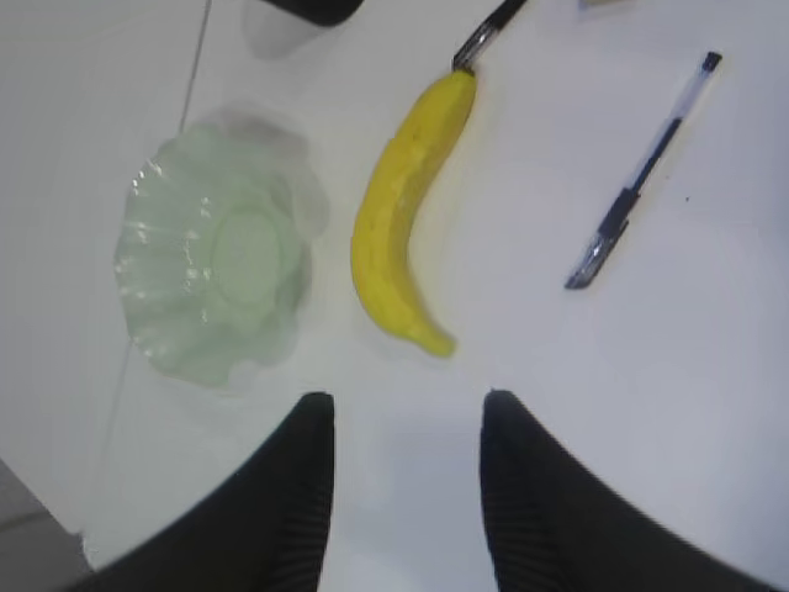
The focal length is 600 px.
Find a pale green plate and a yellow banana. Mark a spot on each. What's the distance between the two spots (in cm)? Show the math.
Pale green plate: at (142, 247), depth ≈ 56.6 cm
Yellow banana: at (401, 210), depth ≈ 41.6 cm
Gap in the image plane ≈ 24.0 cm
Depth gap = 56.6 - 41.6 = 15.0 cm
Straight-line distance = sqrt(gap in the image plane^2 + depth gap^2) = sqrt(24.0^2 + 15.0^2) = 28.3 cm
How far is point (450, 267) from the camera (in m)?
0.426
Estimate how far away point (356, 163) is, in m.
0.475
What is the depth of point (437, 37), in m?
0.434
